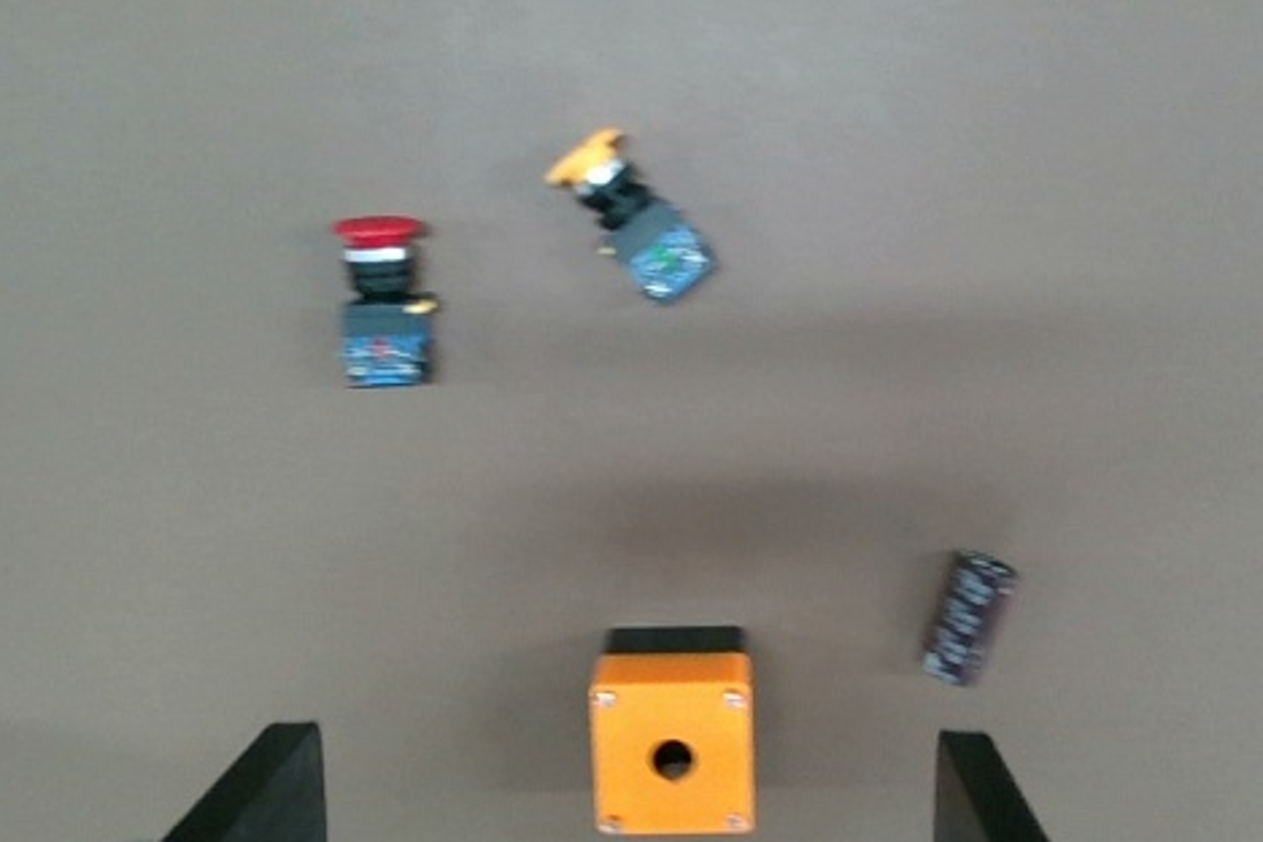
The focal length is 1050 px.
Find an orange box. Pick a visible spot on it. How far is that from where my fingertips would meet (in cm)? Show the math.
Where the fingertips would meet: at (639, 757), depth ≈ 16.4 cm
Orange box: at (667, 711), depth ≈ 48.6 cm
Forward = object depth - fingertip depth = 48.6 - 16.4 = 32.2 cm
Right of the fingertips ≈ -0.8 cm
Down from the fingertips ≈ 9.6 cm
Straight-line distance = √(forward² + right² + down²) = √(32.2² + (-0.8)² + 9.6²) = 33.6 cm
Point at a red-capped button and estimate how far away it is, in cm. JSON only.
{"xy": [373, 230], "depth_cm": 47.6}
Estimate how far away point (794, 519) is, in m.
0.530
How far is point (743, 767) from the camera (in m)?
0.492
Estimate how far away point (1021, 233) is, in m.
0.499
